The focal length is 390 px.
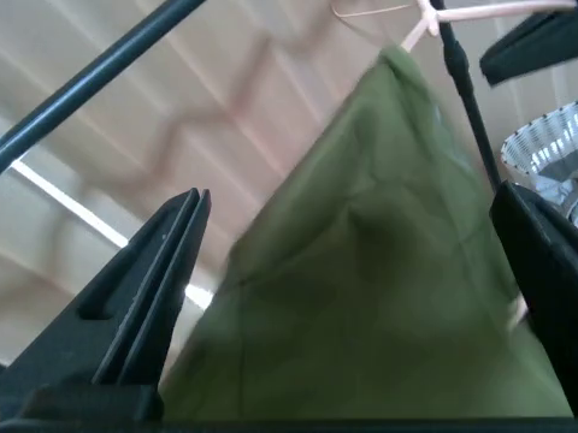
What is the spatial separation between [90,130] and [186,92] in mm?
147

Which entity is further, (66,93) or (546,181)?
(546,181)

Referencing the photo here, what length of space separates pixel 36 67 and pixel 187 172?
0.24 metres

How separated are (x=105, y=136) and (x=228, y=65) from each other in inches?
8.53

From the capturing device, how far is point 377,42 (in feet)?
2.52

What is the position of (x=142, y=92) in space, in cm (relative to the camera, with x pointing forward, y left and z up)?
(56.3, 20.3, 17.4)

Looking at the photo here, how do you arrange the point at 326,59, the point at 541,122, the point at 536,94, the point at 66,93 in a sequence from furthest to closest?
1. the point at 536,94
2. the point at 541,122
3. the point at 326,59
4. the point at 66,93

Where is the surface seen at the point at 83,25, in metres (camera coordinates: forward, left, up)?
(0.512, 0.257, 0.241)

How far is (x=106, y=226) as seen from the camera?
57.7 centimetres

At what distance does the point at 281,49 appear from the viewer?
2.133 feet

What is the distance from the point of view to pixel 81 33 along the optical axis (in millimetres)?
514

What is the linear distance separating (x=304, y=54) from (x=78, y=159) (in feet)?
1.34

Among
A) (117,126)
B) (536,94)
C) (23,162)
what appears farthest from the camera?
(536,94)

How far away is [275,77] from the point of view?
0.66 m

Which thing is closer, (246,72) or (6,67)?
(6,67)

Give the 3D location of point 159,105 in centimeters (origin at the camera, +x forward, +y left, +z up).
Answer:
(57.8, 18.4, 16.0)

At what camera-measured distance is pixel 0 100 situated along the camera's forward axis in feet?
1.62

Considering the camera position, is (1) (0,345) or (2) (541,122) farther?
(2) (541,122)

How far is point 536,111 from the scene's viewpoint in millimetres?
1166

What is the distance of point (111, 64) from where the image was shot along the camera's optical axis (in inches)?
14.28

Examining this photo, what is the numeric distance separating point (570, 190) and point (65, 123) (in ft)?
2.74

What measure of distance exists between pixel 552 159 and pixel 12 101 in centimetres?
107.5

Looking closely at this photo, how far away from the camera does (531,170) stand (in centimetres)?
92.2
